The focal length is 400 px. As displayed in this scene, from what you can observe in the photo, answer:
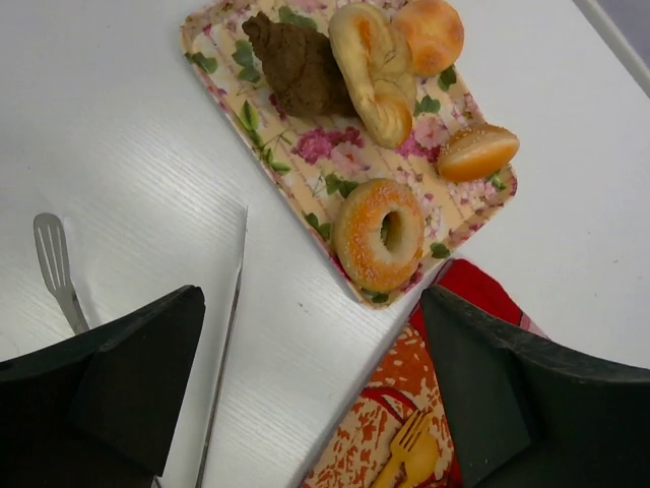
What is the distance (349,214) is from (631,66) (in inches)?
16.80

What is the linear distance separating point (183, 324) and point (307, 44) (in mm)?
236

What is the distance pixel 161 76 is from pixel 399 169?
220 mm

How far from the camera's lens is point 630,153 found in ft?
1.570

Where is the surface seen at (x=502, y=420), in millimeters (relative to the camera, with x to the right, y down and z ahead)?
(38, 37, 85)

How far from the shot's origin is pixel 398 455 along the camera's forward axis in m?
0.369

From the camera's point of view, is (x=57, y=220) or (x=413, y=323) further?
(x=413, y=323)

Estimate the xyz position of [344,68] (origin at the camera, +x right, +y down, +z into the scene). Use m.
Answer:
(0.012, -0.124, 0.272)

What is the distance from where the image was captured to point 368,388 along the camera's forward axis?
366 mm

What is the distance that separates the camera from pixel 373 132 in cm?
29.8

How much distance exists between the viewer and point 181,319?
12.9 centimetres

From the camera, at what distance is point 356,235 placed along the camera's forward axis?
334 millimetres

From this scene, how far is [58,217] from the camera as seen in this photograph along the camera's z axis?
0.982 ft

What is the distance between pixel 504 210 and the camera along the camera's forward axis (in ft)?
1.376

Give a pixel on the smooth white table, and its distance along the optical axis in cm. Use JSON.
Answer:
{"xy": [122, 122], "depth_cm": 31.2}

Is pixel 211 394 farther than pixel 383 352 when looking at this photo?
No

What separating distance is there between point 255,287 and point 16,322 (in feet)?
0.584

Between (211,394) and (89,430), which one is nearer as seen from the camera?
(89,430)

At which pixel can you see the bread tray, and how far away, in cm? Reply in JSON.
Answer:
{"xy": [305, 163], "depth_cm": 35.2}
